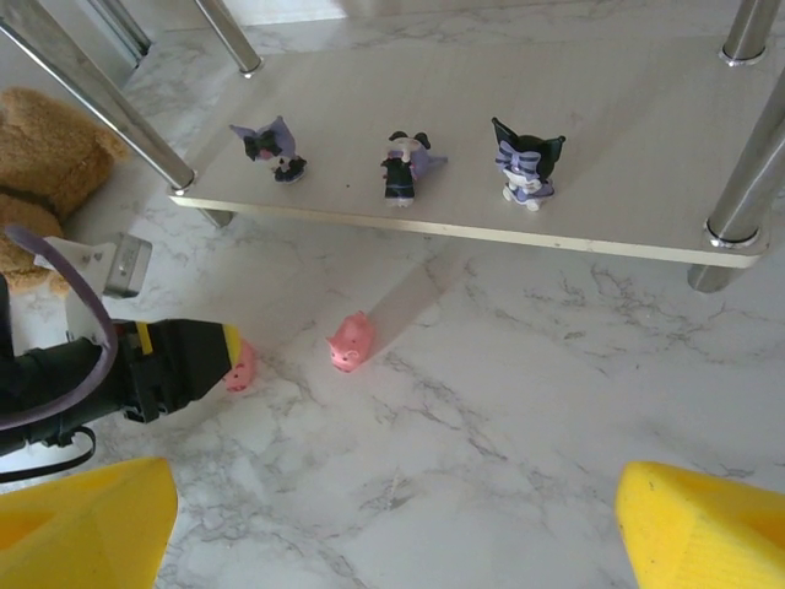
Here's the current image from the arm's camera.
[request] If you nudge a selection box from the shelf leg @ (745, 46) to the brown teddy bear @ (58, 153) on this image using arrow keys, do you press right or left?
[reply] left
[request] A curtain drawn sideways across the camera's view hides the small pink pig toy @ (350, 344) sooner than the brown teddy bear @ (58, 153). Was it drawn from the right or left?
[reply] right
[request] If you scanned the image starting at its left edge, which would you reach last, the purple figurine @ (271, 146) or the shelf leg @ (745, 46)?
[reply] the shelf leg
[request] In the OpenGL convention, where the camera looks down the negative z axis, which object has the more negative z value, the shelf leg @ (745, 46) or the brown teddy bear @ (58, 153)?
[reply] the brown teddy bear
